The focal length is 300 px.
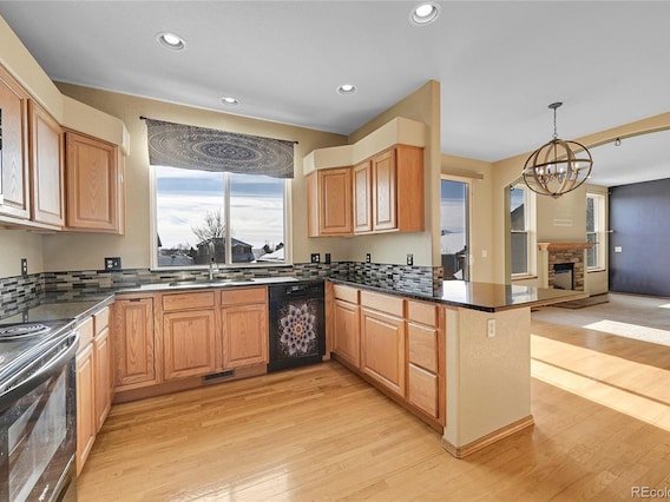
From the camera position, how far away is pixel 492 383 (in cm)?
209

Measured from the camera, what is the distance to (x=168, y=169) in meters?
3.21

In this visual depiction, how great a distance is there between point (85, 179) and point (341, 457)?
9.32ft

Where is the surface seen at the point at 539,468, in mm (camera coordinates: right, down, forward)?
(1210, 1290, 1809)

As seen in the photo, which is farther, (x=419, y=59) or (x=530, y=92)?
(x=530, y=92)

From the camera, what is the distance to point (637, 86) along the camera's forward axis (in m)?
2.89

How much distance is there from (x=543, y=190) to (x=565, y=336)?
2.37m

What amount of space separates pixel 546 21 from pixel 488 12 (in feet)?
1.49

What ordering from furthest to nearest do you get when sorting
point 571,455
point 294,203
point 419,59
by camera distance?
point 294,203, point 419,59, point 571,455

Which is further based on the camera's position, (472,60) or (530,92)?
(530,92)

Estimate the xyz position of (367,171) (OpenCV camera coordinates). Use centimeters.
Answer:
(34, -84, 319)

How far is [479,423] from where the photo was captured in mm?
2027

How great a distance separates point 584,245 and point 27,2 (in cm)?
896

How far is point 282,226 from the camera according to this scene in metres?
3.77

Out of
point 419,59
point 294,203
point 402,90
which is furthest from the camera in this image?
point 294,203

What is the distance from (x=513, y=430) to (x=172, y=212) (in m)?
3.62

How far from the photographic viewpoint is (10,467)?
39.5 inches

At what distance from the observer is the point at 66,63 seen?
2.41 meters

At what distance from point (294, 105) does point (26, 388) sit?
120 inches

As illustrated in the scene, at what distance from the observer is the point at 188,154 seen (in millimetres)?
3154

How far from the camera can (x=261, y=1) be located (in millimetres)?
1842

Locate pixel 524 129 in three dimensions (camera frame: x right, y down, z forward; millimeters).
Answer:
(2460, -1590, 3972)

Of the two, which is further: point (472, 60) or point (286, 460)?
point (472, 60)
